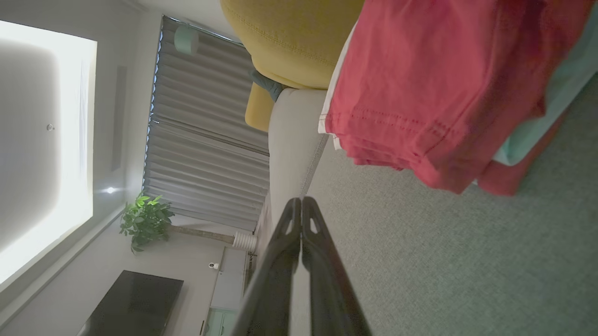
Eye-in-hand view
> What depth would a depth sensor at the camera report for the spot at pixel (75, 302)? Round it. Tell me briefly.
Looks like 2.2 metres.
> Work out which of the spot at pixel (214, 16) and the spot at pixel (221, 307) is closer to the camera. Tell me briefly.
The spot at pixel (214, 16) sits closer.
> Report the depth value at the spot at pixel (55, 64). Round it. Tell me briefly.
Roughly 1.9 metres from the viewpoint.
